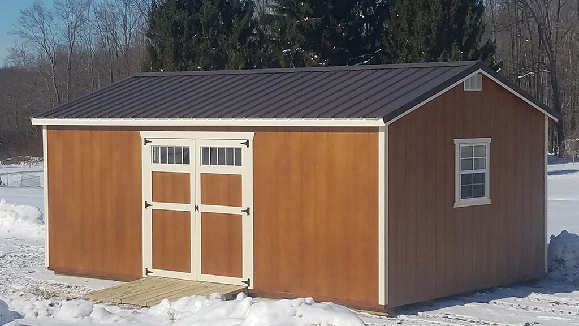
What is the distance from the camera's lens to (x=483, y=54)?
2858cm

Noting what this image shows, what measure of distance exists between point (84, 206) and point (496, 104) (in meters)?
6.07

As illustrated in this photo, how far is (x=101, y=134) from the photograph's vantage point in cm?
1219

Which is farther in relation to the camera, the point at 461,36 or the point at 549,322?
the point at 461,36

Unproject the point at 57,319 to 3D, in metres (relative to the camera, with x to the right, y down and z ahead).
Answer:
(-2.51, 1.70, 9.23)

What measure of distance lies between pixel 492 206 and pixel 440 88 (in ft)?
6.49

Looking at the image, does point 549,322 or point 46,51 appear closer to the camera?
point 549,322

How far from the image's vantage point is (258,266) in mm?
10859

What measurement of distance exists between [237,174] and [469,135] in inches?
119

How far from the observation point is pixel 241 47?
30547mm

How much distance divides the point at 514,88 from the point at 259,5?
116 feet

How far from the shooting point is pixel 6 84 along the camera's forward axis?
62875 mm

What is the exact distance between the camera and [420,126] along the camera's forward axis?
10.2 metres

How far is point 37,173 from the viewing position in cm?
3700

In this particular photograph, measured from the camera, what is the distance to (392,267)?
32.2 feet

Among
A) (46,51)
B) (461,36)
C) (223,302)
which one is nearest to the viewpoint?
(223,302)

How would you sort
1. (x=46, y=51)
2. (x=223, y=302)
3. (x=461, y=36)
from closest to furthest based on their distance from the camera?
(x=223, y=302) < (x=461, y=36) < (x=46, y=51)

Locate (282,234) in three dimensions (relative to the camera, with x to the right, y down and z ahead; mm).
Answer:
(-88, 888, 10633)

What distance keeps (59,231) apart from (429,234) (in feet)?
18.9

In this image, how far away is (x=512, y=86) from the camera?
1148 cm

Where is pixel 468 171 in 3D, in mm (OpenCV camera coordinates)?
(2298, 113, 10914)

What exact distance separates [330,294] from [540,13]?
127 ft

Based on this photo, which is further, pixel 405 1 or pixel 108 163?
pixel 405 1
